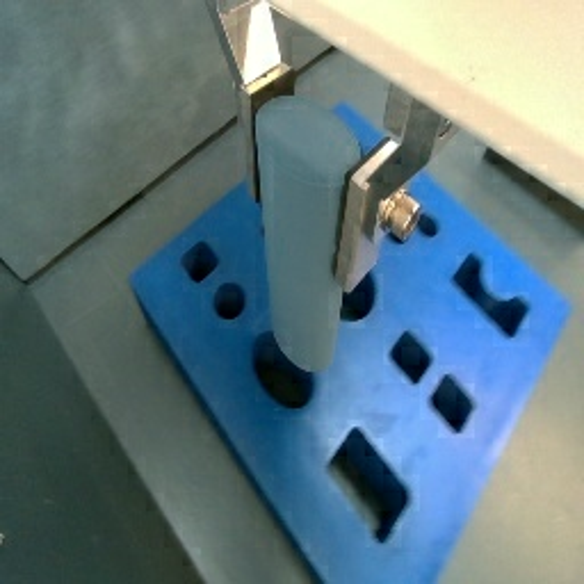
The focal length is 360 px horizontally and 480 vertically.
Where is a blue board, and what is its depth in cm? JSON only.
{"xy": [375, 464], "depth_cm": 22.1}
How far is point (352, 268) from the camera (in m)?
0.125
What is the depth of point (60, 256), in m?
0.309
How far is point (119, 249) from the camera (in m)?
0.315
